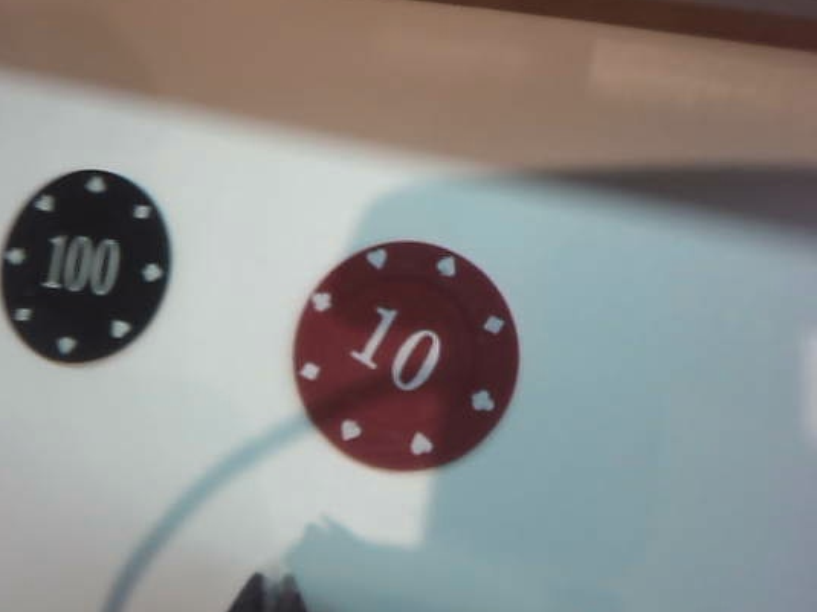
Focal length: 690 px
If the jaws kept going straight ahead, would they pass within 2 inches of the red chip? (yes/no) Yes.
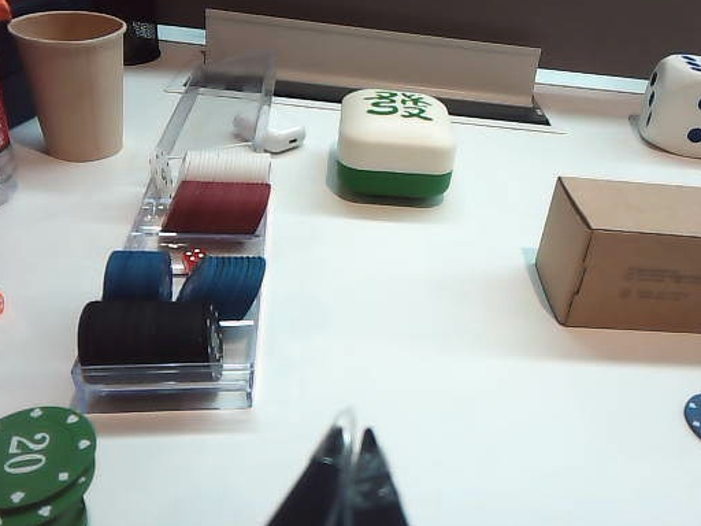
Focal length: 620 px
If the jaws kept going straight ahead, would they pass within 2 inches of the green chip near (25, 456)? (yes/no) No.
